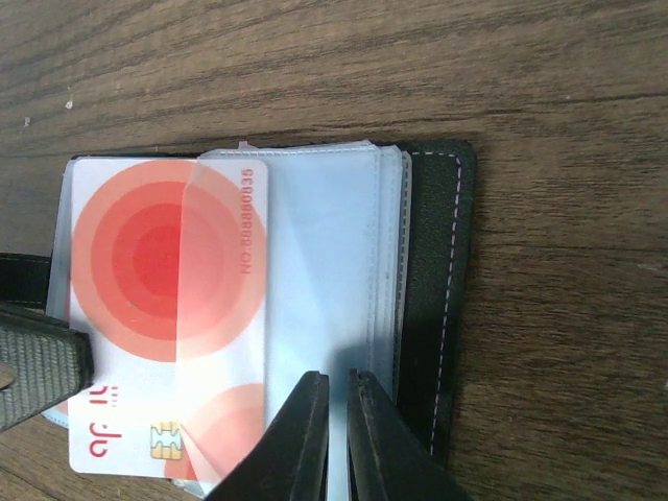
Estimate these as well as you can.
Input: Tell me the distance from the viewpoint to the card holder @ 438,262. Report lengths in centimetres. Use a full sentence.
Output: The distance between the lens and the card holder @ 438,262 is 8.9 cm.
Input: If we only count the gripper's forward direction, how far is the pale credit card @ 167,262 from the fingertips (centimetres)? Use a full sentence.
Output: The gripper's remaining advance to be level with the pale credit card @ 167,262 is 2.2 cm.
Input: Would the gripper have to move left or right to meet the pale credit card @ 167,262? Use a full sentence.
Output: Aligning the TCP with the pale credit card @ 167,262 requires a shift to the left.
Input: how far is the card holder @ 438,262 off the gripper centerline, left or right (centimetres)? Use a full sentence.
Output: The sideways correction needed to align the end effector with the card holder @ 438,262 is 2.2 cm to the right.
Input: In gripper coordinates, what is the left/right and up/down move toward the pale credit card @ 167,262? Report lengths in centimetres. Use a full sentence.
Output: Aligning the claw with the pale credit card @ 167,262 in the gripper's frame takes 4.5 cm to the left and 2.4 cm up.
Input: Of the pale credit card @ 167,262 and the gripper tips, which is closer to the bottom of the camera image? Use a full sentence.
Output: The gripper tips are nearer the bottom of the camera image than the pale credit card @ 167,262.
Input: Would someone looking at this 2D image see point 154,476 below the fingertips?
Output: Yes.
